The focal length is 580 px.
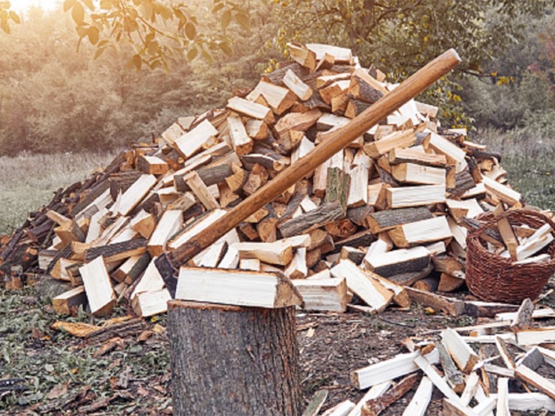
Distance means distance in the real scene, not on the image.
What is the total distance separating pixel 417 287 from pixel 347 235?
0.69m

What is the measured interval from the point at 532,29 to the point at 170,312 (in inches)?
796

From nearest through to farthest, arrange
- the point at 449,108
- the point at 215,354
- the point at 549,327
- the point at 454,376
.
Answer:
the point at 215,354 < the point at 454,376 < the point at 549,327 < the point at 449,108

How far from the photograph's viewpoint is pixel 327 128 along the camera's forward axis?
488 centimetres

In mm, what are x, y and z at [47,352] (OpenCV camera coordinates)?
(-1406, 881, 3559)

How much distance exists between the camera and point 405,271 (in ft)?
13.6

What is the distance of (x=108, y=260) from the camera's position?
15.0 feet

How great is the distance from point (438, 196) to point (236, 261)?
1.66 m

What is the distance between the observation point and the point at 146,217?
4.58 metres

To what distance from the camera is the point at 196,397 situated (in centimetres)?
183

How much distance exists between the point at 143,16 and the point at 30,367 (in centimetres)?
232

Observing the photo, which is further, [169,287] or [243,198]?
[243,198]

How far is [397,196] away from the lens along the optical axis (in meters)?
4.36

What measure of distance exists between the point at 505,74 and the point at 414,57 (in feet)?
42.8

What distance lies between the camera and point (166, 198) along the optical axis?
4.83 meters

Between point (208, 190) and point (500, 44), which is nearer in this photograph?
point (208, 190)

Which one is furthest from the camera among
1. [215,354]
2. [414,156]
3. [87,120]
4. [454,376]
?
[87,120]

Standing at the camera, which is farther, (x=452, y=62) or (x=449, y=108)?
(x=449, y=108)

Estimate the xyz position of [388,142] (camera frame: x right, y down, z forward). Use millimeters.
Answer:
(873, -518, 4549)

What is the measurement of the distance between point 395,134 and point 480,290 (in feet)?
4.72

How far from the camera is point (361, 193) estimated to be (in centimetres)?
438

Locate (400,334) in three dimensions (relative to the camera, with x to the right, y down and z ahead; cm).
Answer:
(69, 71, 322)

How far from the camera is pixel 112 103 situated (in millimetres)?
21825
